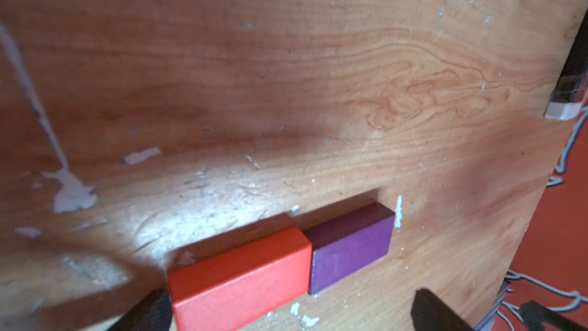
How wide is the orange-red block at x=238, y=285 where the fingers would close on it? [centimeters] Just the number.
3.1
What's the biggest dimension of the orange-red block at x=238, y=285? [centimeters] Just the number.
5.8
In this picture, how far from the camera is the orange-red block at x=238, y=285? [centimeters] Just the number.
9.7
